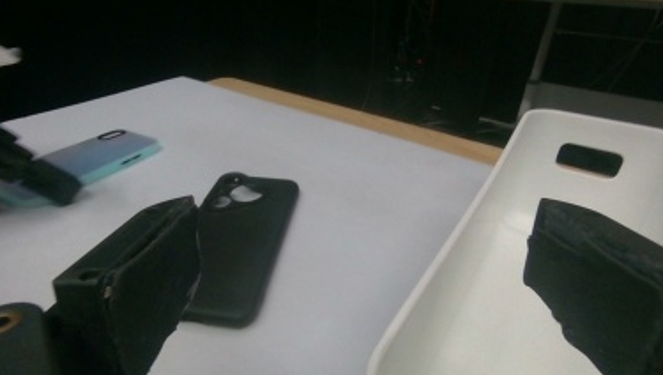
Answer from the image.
### depth of the tray near (480, 276)
It's roughly 26.6 cm from the lens.

### How far into the scene is the point at (27, 313), counting from the camera?
Estimated at 5.9 cm.

### quick check: the point at (419, 98) or the point at (209, 149) closer to cam?
It's the point at (209, 149).

### How do the point at (405, 55) and the point at (135, 151) compare, which is closer to the camera?
The nearer one is the point at (135, 151).

### Which has more distance from the camera: the point at (32, 147) or the point at (221, 176)?
Probably the point at (32, 147).

### Can you estimate how far the point at (27, 313) is from the tray near (480, 276)?
Close to 25.9 cm.

